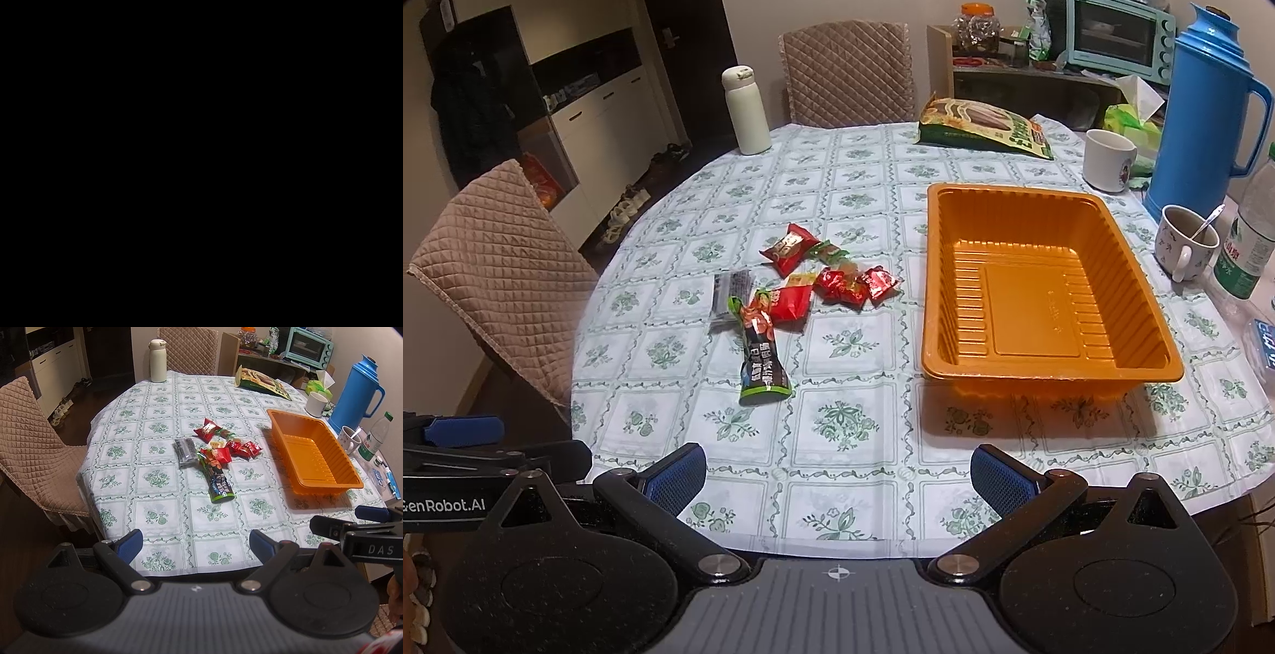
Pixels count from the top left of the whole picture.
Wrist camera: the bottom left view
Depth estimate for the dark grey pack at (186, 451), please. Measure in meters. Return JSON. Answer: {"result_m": 0.397}
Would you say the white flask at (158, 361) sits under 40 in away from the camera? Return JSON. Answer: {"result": true}
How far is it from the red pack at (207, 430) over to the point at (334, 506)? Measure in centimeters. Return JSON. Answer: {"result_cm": 36.6}
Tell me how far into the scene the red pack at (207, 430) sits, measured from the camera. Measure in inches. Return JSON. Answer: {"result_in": 17.4}
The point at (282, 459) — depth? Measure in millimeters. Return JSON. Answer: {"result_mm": 421}
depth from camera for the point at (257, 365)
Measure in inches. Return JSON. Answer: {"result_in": 53.8}
